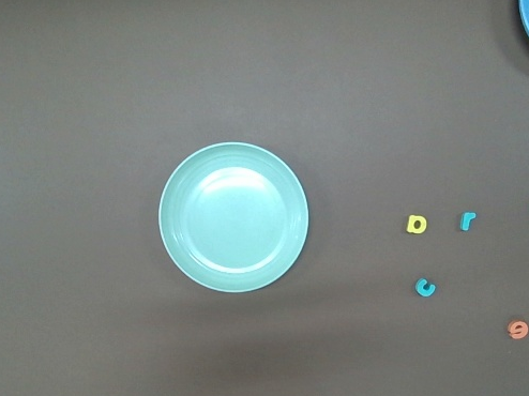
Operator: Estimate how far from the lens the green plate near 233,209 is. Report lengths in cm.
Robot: 56.7 centimeters.
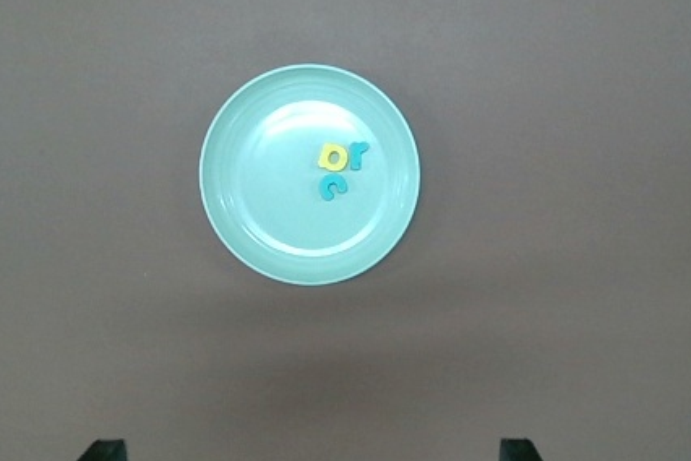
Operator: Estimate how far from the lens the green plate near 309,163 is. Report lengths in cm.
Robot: 58.4 centimeters.
